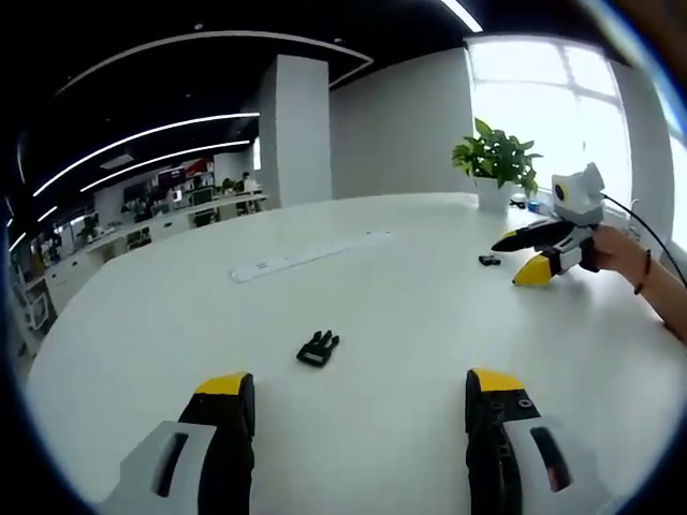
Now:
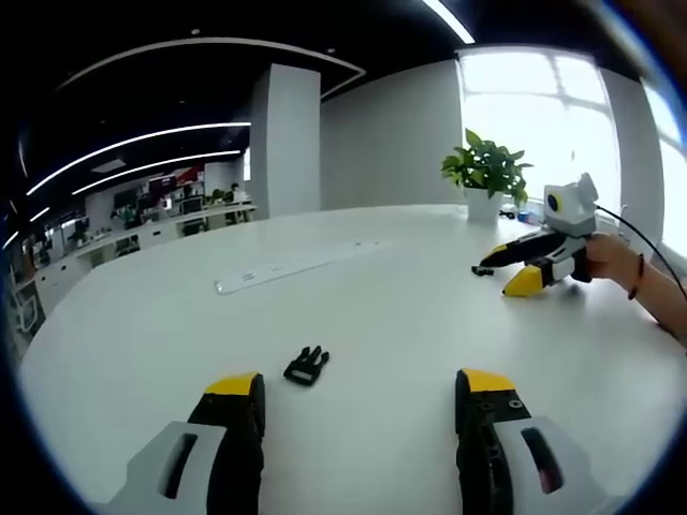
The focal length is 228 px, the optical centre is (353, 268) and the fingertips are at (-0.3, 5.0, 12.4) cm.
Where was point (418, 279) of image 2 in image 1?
[426, 268]
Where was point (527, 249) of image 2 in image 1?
[536, 235]
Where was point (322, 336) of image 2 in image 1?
[333, 322]
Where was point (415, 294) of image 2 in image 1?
[423, 283]
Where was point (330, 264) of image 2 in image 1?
[340, 253]
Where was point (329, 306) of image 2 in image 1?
[339, 293]
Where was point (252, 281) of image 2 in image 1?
[266, 270]
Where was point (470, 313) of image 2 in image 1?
[476, 303]
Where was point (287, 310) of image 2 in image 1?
[299, 298]
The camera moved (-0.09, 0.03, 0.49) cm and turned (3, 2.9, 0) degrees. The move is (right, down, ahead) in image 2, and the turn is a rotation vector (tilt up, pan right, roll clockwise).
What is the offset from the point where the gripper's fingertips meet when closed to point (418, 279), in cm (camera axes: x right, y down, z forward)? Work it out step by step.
Match in image 1: (426, 268)
Lens distortion: small
Without the rotation = (426, 268) rotated by (-3, -2.9, 0) degrees = (414, 280)
Disparity in x = 414 − 418 = -4 px, too small to triangulate
Depth by eye ≈ 24.1 cm
Right of the camera = (x − centre x) × depth ÷ focal length = (418 − 353) × 24.1 ÷ 228 = 6.9 cm
Down from the camera = (y − centre y) × depth ÷ focal length = (279 − 268) × 24.1 ÷ 228 = 1.2 cm
From the fingertips = (right, down, depth) − fingertips = (6.9, 1.2, 24.1) − (-0.3, 5.0, 12.4) = (7.2, -3.8, 11.7) cm
Would the fingertips close on that exact spot? no
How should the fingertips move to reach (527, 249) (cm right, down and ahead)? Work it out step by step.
Match in image 1: (536, 235)
Lens distortion: too large to triangulate
Depth by eye ≈ 23.6 cm
Right of the camera ≈ 23.1 cm
Down from the camera ≈ -2.6 cm
From the fingertips = (right, down, depth) − fingertips = (23.1, -2.6, 23.6) − (-0.3, 5.0, 12.4) = (23.4, -7.6, 11.2) cm
Would the fingertips close on that exact spot? no
